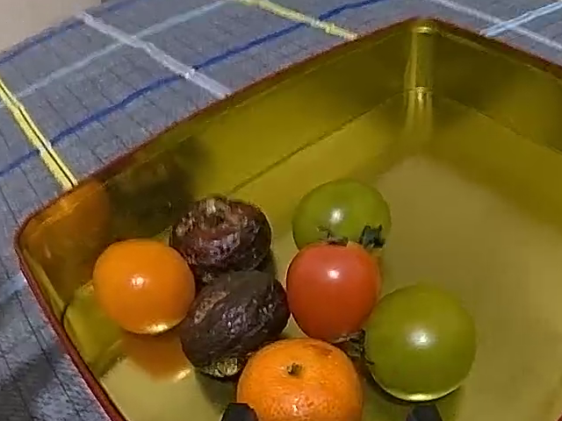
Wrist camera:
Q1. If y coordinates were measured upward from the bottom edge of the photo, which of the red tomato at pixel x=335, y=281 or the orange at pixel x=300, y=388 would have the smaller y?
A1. The orange.

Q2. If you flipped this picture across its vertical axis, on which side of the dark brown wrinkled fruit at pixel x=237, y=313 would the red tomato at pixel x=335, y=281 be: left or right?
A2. Left.

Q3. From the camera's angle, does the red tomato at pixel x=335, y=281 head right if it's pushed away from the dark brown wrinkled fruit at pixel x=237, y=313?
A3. Yes.

